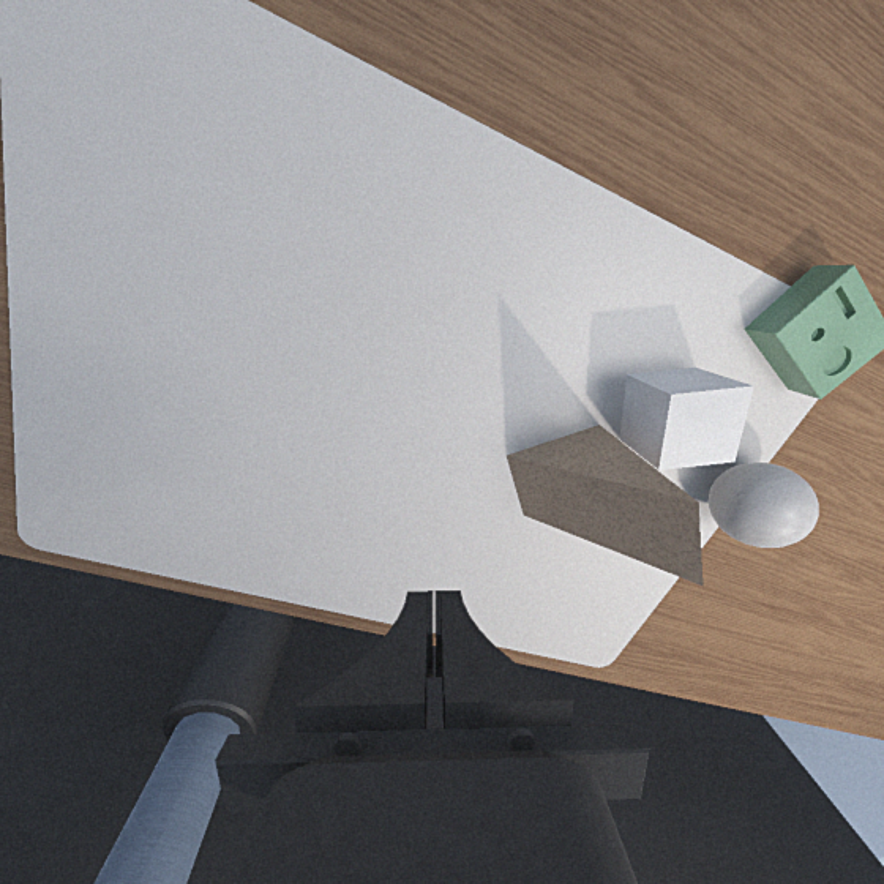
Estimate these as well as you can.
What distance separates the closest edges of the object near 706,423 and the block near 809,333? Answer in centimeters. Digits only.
4.0
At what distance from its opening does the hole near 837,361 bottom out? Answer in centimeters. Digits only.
0.4
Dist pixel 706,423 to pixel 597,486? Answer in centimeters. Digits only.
8.2
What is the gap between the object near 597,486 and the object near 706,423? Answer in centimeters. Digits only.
1.4
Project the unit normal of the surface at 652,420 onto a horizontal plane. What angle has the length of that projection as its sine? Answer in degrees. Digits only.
90
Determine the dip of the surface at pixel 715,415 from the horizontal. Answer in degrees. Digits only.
0
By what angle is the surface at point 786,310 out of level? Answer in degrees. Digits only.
89
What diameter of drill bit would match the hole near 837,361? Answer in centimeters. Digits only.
2.0
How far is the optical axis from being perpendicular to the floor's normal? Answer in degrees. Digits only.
66
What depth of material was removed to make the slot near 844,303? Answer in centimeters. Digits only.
0.6
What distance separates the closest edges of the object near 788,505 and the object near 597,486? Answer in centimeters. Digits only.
7.3
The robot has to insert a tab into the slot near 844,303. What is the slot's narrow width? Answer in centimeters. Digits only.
0.6
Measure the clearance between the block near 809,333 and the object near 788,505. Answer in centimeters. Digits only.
5.4
